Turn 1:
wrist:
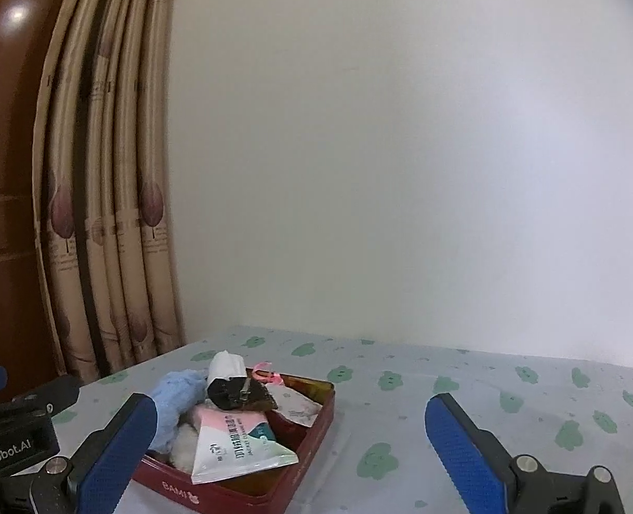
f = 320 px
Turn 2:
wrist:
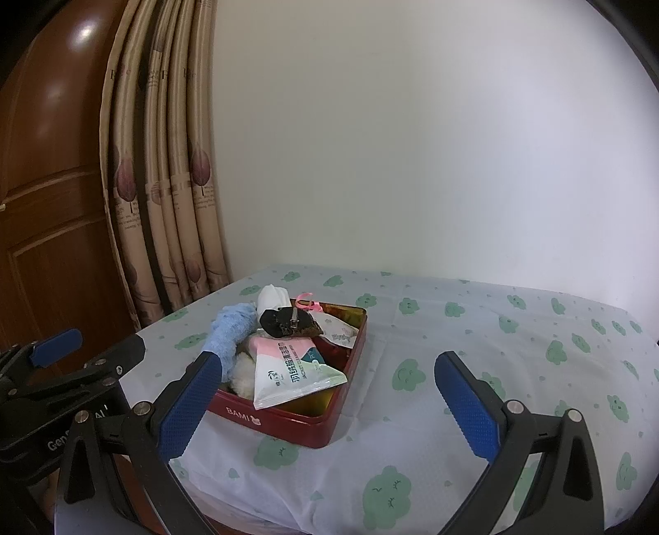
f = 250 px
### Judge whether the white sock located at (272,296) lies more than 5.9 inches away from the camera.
Yes.

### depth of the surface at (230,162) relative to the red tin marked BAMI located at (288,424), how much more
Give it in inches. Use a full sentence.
The depth of the surface at (230,162) exceeds that of the red tin marked BAMI located at (288,424) by 22.4 inches.

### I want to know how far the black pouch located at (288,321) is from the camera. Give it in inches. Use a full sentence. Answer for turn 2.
The depth of the black pouch located at (288,321) is 11.3 inches.

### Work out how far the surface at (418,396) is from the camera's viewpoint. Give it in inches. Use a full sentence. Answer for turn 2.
From where the picture was taken, the surface at (418,396) is about 11.0 inches away.

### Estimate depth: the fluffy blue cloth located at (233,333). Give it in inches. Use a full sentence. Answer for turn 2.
Measured from the camera, the fluffy blue cloth located at (233,333) is 10.7 inches away.

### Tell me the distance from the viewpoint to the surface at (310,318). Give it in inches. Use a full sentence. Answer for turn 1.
The camera is separated from the surface at (310,318) by 29.9 inches.

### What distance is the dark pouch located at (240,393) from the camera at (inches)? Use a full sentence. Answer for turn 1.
From the lens, the dark pouch located at (240,393) is about 11.4 inches away.

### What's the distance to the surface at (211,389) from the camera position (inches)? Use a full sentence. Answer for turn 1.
From the lens, the surface at (211,389) is about 12.0 inches away.

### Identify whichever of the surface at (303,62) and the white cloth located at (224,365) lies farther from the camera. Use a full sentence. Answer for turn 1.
Of the surface at (303,62) and the white cloth located at (224,365), the one sitting further away is the surface at (303,62).

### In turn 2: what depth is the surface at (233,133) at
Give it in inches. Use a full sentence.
The distance between the camera and the surface at (233,133) comes out to 28.8 inches.

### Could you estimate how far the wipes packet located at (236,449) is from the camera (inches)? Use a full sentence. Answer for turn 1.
The wipes packet located at (236,449) has a depth from the camera of 9.2 inches.

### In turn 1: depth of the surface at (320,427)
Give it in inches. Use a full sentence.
The surface at (320,427) lies at roughly 13.2 inches from the camera.

